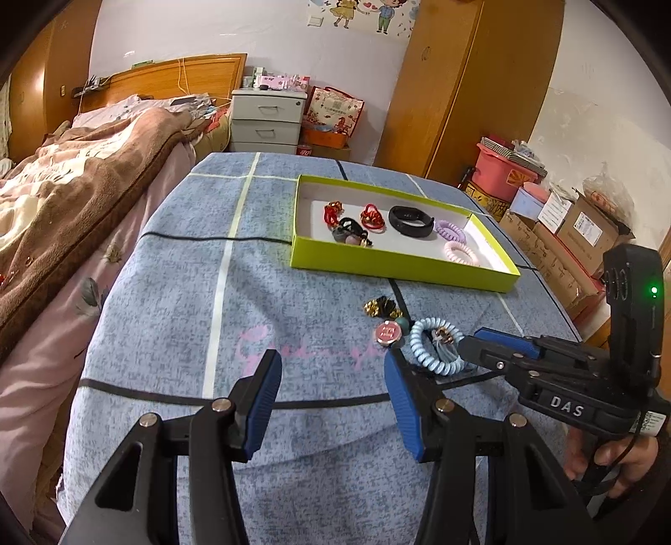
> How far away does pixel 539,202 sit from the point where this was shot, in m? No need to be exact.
0.79 metres
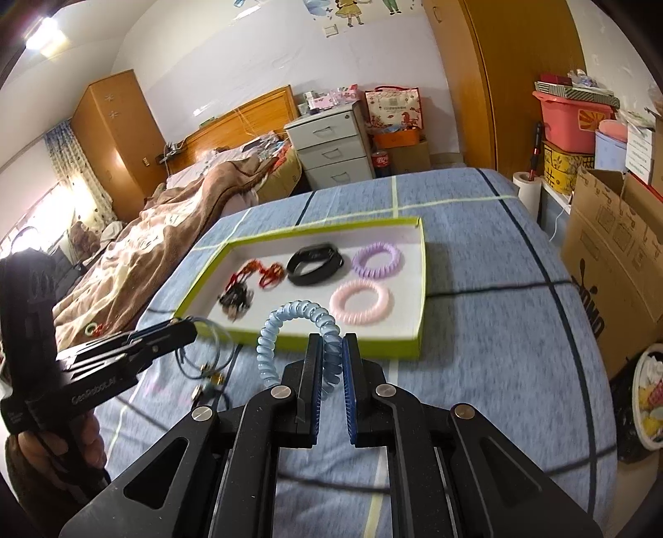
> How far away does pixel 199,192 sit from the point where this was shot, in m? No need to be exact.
1.15 metres
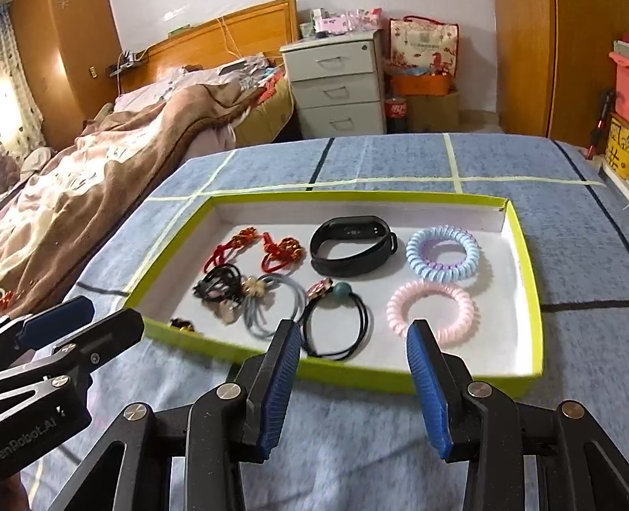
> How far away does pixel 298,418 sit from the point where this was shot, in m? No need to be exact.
0.17 metres
